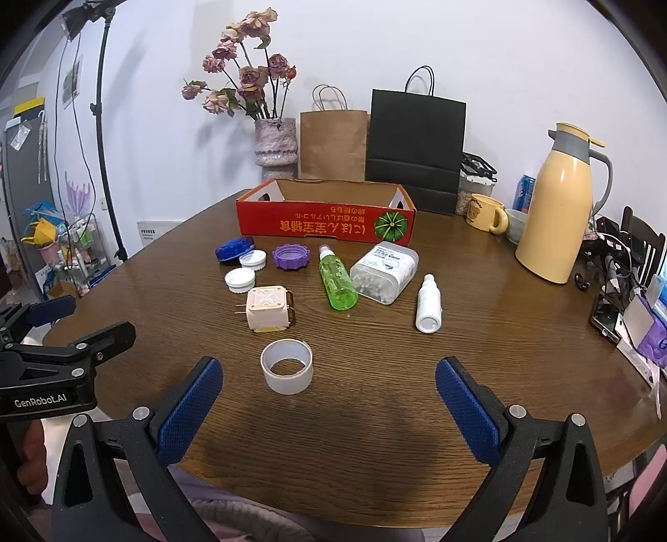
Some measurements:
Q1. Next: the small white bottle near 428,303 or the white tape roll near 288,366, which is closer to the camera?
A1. the white tape roll

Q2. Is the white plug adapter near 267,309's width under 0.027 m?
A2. no

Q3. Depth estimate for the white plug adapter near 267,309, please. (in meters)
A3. 0.249 m

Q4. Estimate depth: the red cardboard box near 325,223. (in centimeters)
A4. 44.4 cm

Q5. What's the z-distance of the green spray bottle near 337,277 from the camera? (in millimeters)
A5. 303 mm

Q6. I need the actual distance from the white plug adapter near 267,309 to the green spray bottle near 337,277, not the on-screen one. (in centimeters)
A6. 9.5 cm

